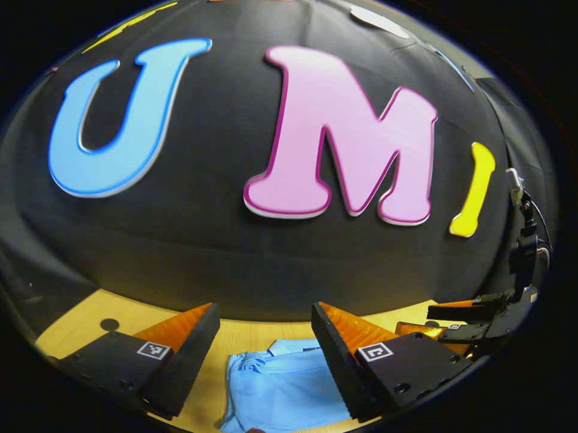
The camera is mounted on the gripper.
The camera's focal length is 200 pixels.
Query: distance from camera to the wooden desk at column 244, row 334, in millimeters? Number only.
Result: 342
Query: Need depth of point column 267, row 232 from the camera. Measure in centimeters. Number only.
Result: 26
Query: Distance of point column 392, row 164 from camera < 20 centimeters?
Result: no
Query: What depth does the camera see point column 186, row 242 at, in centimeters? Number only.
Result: 25
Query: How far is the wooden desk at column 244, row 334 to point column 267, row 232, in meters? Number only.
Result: 0.29
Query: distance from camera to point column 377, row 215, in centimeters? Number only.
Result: 28
